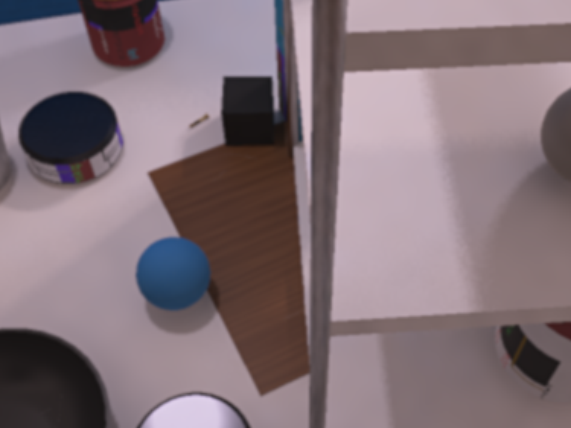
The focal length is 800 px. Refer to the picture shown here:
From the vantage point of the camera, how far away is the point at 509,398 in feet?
1.869

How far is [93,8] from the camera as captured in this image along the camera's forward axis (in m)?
0.734

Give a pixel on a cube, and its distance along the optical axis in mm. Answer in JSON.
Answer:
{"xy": [247, 110], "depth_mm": 699}

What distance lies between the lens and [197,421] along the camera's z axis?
1.800 ft

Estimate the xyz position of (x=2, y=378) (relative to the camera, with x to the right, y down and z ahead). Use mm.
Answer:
(-208, 121, 598)

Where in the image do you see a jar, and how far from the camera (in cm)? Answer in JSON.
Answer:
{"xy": [119, 3], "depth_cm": 73.0}

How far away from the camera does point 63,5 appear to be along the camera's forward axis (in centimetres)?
105.6

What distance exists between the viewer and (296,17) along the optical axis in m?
0.529

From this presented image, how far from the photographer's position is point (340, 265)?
0.418 metres

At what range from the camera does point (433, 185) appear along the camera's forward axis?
0.447 metres

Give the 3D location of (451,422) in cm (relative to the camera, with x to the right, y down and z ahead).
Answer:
(11.7, 14.7, 56.0)

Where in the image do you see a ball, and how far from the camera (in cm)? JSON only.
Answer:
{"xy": [172, 273], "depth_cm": 59.6}

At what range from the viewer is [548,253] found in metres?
0.419
